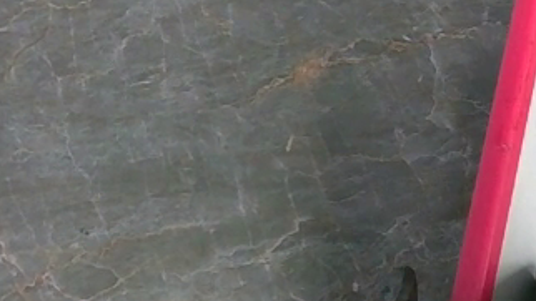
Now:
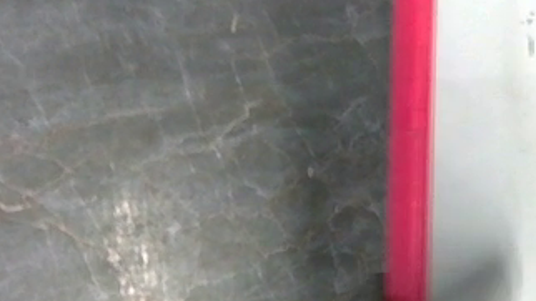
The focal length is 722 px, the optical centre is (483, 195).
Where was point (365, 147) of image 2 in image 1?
[409, 262]
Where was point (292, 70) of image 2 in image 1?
[341, 187]
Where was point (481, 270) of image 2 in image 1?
moved
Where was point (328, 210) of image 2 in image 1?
out of view
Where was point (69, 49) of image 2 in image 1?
[134, 164]
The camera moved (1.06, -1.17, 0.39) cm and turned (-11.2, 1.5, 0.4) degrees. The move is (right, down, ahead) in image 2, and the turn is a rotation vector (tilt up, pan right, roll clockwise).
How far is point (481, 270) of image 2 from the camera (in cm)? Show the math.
Match in image 1: it moved, so can't triangulate
Depth by eye ≈ 14.6 cm
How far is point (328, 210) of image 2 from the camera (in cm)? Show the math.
Match in image 1: out of view, so can't triangulate
Depth by eye ≈ 32.5 cm
